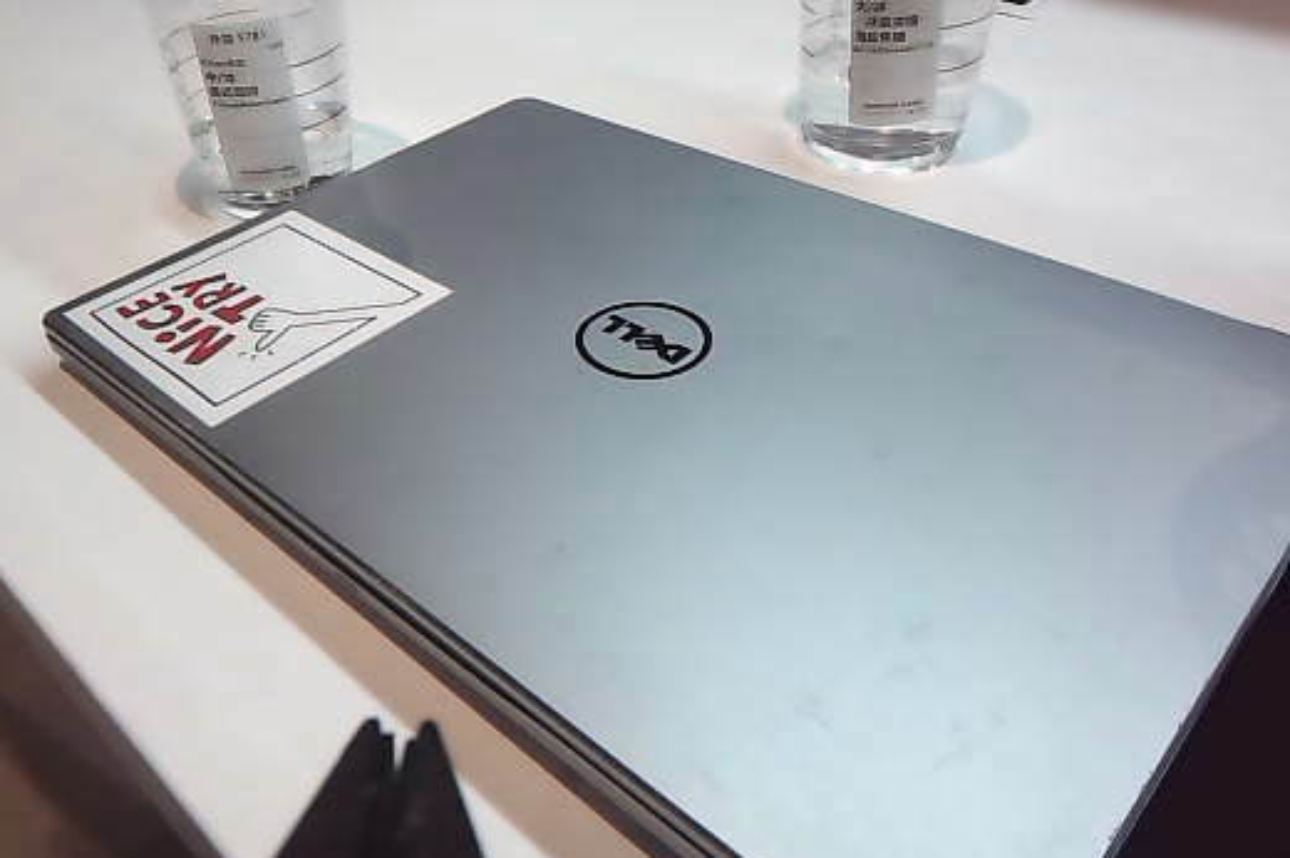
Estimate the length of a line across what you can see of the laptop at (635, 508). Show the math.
Real size ≈ 32.8 cm
Opposite edges: (44, 322), (1203, 688)
Apparent size = √((1203 - 44)² + (688 - 322)²) = 1215 px
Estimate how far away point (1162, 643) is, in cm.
23.2
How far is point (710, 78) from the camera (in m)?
0.556
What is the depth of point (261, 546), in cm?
30.3
